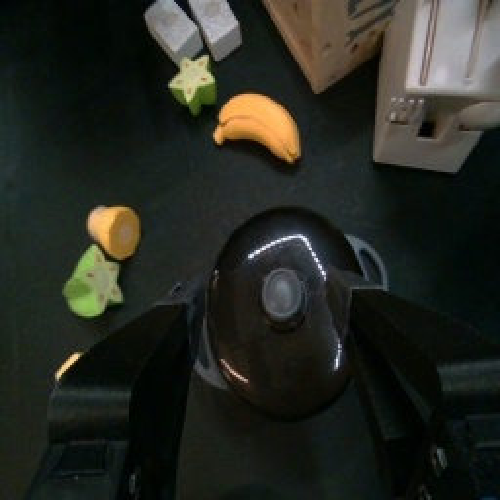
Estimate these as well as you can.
| the green star seen at (192,83) width (real) | 46 mm |
| the orange cup seen at (114,231) physical width | 47 mm |
| farther item, the banana seen at (260,127) vs the pot lid seen at (284,305) | The banana |
| range to the orange cup seen at (114,231) | 286 mm |
